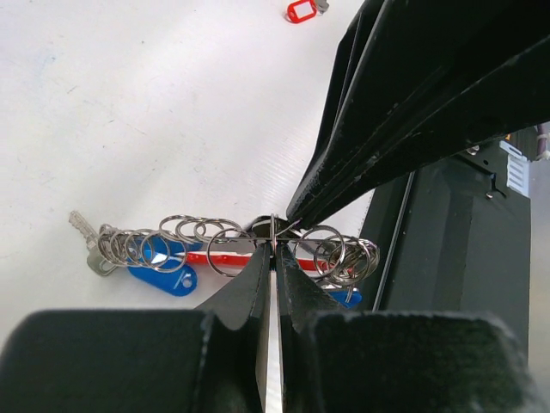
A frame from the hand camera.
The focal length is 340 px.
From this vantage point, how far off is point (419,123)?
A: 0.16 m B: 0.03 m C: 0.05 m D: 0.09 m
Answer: D: 0.09 m
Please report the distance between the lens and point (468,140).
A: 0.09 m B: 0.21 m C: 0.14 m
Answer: A: 0.09 m
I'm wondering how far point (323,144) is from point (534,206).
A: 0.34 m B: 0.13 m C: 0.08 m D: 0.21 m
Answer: A: 0.34 m
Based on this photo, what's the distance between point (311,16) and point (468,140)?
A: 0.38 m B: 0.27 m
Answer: A: 0.38 m
